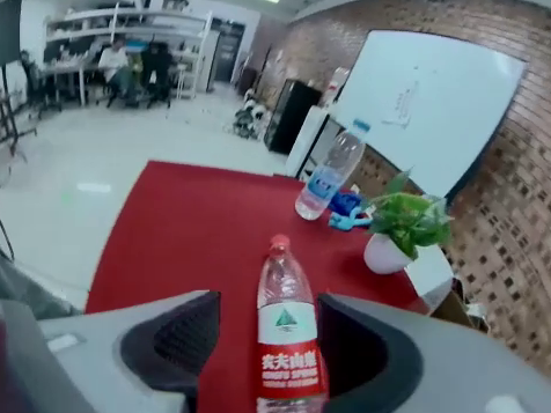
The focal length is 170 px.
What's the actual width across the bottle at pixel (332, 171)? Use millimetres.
54
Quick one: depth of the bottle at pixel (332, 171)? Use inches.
12.1
